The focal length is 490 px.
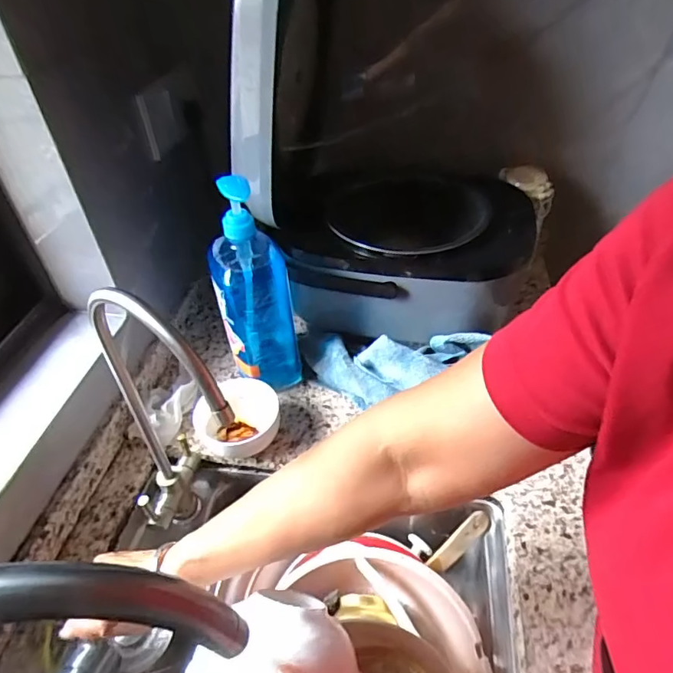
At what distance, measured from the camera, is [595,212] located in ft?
2.662

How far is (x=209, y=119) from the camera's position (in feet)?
2.749

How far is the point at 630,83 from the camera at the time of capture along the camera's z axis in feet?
2.445

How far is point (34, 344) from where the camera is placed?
65.4 cm

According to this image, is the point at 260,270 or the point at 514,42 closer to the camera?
the point at 260,270

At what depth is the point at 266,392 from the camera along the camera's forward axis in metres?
0.629

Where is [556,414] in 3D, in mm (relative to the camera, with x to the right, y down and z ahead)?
(113, 40, 250)

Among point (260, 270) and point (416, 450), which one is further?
point (260, 270)

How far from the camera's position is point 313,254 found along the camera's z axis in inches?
24.61

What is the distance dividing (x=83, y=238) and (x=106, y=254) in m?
0.030

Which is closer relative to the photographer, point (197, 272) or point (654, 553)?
point (654, 553)

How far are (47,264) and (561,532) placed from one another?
26.68 inches

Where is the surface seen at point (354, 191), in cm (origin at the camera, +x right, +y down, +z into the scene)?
(2.9, -22.9, 77.4)

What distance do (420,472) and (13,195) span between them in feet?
1.792

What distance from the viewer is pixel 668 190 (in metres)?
0.229

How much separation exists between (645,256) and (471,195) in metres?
0.583

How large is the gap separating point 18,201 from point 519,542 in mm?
671

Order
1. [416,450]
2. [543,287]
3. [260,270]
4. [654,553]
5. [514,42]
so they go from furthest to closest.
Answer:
1. [543,287]
2. [514,42]
3. [260,270]
4. [416,450]
5. [654,553]

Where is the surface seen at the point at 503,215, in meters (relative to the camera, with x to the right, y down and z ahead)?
(0.236, -0.172, 0.690)

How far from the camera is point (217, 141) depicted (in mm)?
866

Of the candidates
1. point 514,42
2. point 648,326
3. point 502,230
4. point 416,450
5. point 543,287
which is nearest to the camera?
point 648,326

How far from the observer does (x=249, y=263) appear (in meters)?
0.555

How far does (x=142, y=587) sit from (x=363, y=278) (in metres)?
0.449
